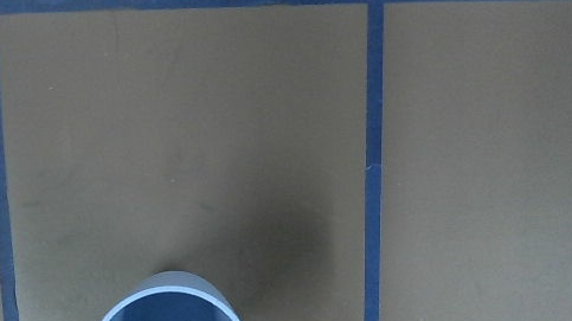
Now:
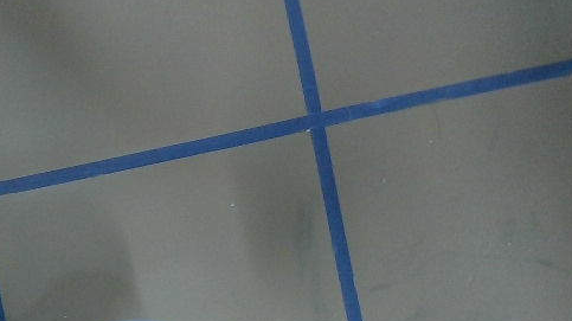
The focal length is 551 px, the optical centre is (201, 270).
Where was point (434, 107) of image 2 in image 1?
[114, 16]
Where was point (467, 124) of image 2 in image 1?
[147, 43]
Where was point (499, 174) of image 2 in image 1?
[173, 104]
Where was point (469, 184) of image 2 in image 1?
[140, 109]
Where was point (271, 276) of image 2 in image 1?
out of view
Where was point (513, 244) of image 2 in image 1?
[176, 182]
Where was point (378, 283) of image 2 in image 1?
[31, 199]
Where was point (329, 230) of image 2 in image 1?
out of view
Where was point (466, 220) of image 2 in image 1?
[131, 148]
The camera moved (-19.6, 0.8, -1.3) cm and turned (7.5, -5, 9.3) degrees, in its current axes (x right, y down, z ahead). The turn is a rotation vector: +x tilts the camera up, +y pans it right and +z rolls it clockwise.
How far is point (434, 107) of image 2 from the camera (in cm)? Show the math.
Match in image 1: (114, 16)
Lens distortion: small
With the camera's turn undone = (114, 16) rotated by (-7.5, 5, -9.3) degrees = (134, 113)
Shift in x = 134 − 434 = -300 px
Pixels from centre = 134 − 201 = -67 px
Depth = (focal length × move right − pixels from centre × move ahead) / shift = (551 × (-19.6) − (-67) × (-1.3)) / (-300) = (-10799.6 − 87.1) / (-300) = -10886.7 / (-300) = 36.3 cm
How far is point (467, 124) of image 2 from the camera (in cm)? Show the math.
Match in image 1: (147, 43)
Lens distortion: small
With the camera's turn undone = (147, 43) rotated by (-7.5, 5, -9.3) degrees = (168, 132)
Shift in x = 168 − 467 = -299 px
Pixels from centre = 168 − 201 = -33 px
Depth = (focal length × move right − pixels from centre × move ahead) / shift = (551 × (-19.6) − (-33) × (-1.3)) / (-299) = (-10799.6 − 42.9) / (-299) = -10842.5 / (-299) = 36.3 cm
